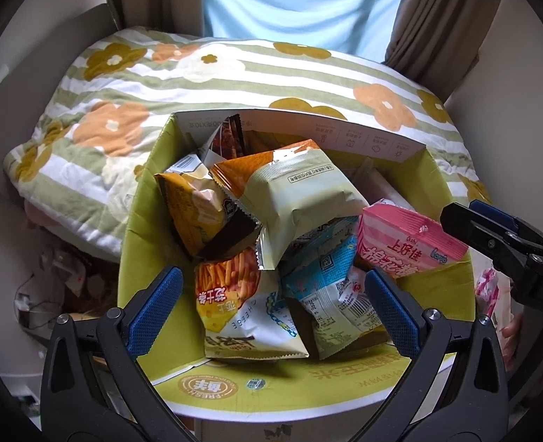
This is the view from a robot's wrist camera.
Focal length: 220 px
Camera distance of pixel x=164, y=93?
620 mm.

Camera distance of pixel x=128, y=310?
70 mm.

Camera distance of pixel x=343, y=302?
170 mm.

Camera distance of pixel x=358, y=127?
208 mm.

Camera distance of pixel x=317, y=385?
148 mm.

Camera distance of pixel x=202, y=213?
187 mm.

